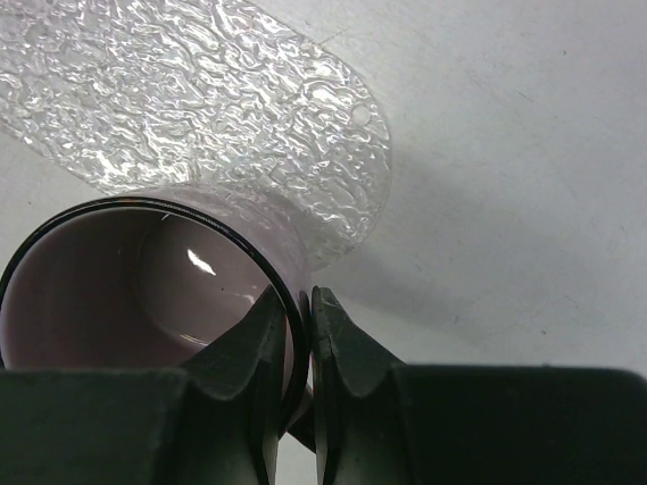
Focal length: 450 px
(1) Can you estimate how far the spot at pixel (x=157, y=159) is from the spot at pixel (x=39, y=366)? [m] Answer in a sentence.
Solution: A straight line from the spot at pixel (x=39, y=366) to the spot at pixel (x=157, y=159) would be 0.120 m long.
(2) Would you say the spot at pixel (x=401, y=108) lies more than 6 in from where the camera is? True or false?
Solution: True
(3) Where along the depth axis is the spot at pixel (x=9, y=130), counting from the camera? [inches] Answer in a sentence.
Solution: The spot at pixel (x=9, y=130) lies at roughly 8.9 in from the camera.
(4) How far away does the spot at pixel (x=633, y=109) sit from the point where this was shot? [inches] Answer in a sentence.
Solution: The distance between the lens and the spot at pixel (x=633, y=109) is 7.9 in.
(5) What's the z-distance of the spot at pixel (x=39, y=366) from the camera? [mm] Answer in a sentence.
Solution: The distance from the camera to the spot at pixel (x=39, y=366) is 133 mm.
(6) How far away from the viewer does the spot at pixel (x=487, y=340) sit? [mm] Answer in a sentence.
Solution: Looking through the camera, the spot at pixel (x=487, y=340) is about 230 mm away.
